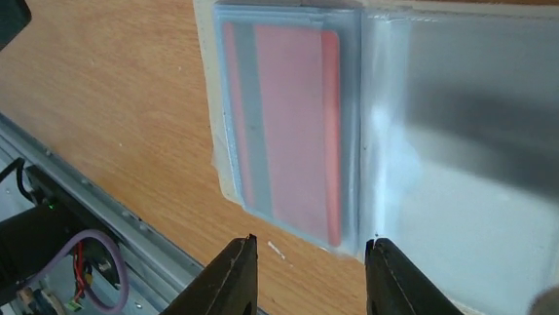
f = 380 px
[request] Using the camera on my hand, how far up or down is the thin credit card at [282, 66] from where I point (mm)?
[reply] up by 30 mm
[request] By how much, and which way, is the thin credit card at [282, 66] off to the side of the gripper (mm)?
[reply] left by 10 mm
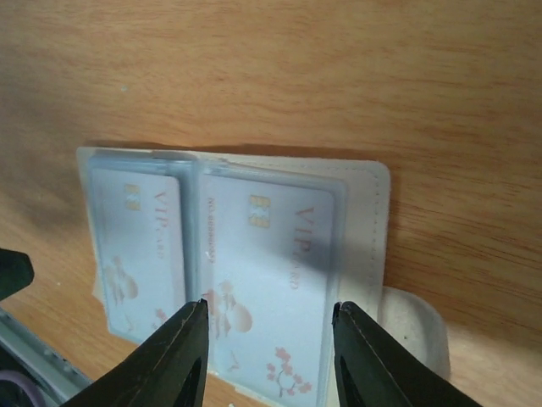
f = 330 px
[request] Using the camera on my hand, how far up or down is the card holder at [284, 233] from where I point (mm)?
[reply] up by 11 mm
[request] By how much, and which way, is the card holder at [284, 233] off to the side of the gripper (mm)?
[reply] right by 5 mm
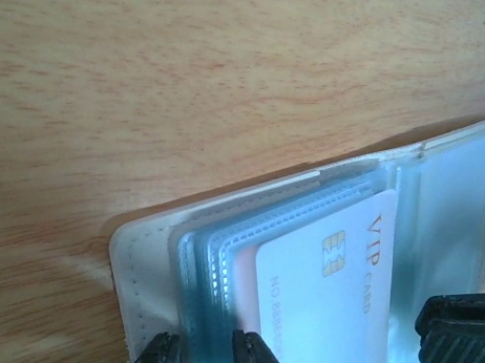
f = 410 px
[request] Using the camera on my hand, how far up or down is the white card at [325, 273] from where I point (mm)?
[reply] up by 11 mm
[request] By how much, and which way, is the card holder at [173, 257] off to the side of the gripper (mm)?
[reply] left by 7 mm
